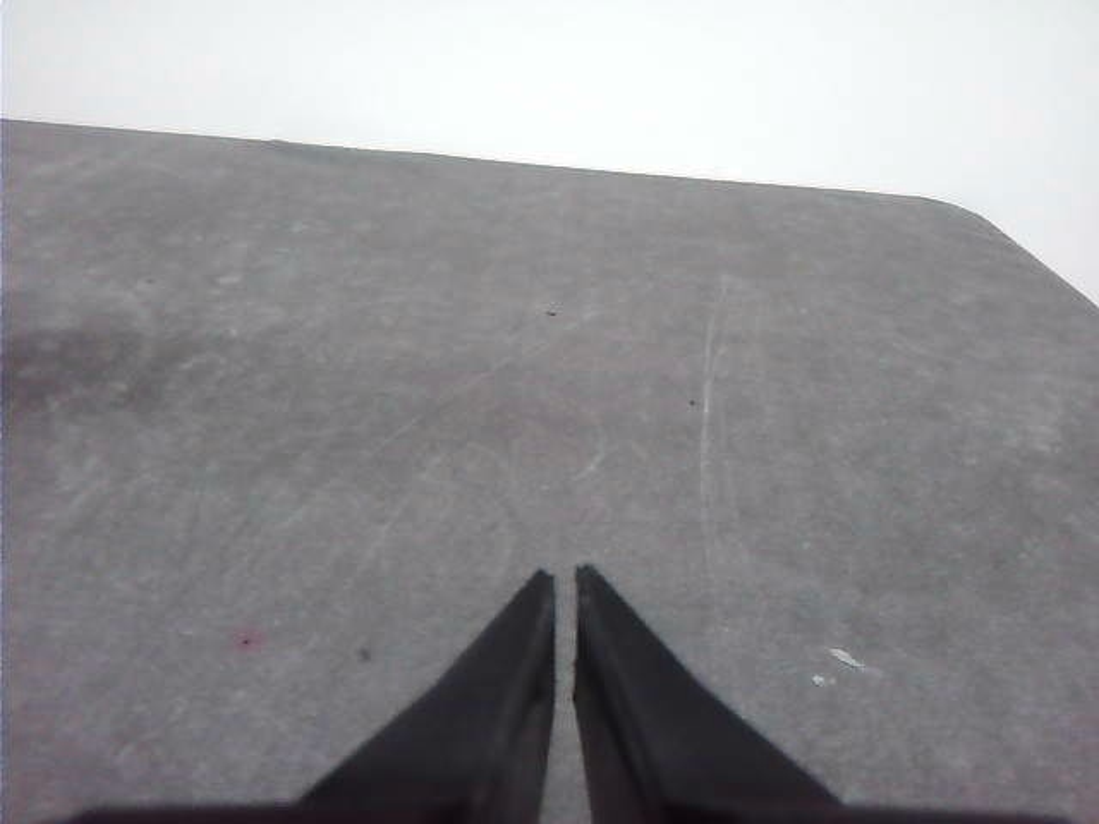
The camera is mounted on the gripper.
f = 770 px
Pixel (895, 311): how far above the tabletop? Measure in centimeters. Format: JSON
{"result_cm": 0.0}
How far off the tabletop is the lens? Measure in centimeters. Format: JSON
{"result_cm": 20.4}
